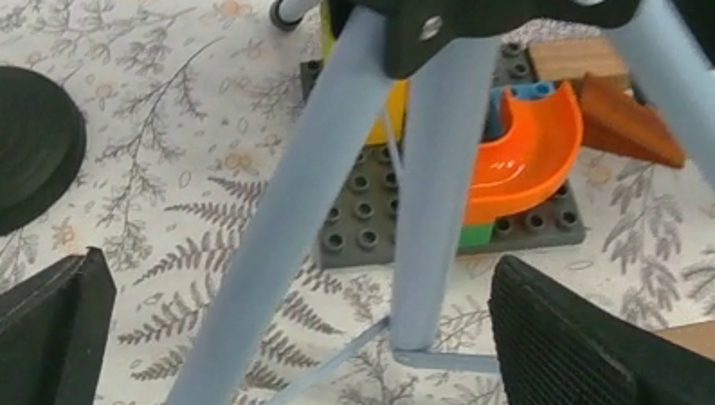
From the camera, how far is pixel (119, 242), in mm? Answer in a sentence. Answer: The z-distance from the camera to pixel (119, 242) is 381 mm.
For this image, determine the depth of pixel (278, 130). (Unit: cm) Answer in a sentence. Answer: The camera sees pixel (278, 130) at a depth of 42.1 cm.
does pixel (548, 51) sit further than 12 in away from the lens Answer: yes
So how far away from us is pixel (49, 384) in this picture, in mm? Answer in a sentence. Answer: Pixel (49, 384) lies at roughly 113 mm from the camera.
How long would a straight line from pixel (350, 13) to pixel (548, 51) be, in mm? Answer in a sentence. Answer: From pixel (350, 13) to pixel (548, 51) it is 323 mm.
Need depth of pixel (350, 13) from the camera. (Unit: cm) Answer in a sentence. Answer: In camera coordinates, pixel (350, 13) has a depth of 13.2 cm.
